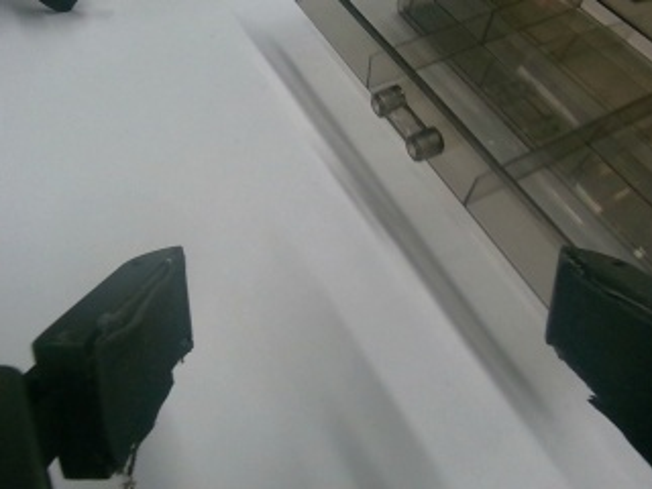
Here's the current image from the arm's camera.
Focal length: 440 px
the pulled-out drawer seen at (551, 174) camera distance (mm) = 215
foreground pick, the surface at (151, 463) vs the surface at (198, 239) = surface at (151, 463)
far object the surface at (575, 155) vs the surface at (538, 369) = surface at (575, 155)
the surface at (143, 96) observed depth (mm) = 222
the surface at (327, 127) observed depth (mm) = 226
range the surface at (151, 463) to the pulled-out drawer seen at (551, 174) (mm) = 210
